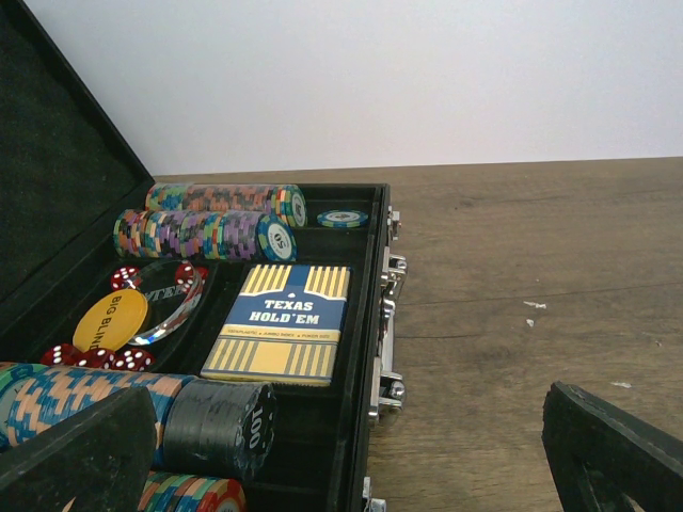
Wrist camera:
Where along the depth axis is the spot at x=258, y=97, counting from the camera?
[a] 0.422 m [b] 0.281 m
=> a
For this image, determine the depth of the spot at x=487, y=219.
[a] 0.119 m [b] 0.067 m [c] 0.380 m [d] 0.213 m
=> c
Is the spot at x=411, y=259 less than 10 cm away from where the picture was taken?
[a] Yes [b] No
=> b
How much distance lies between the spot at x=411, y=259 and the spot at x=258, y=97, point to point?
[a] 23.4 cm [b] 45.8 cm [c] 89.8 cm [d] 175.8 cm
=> a
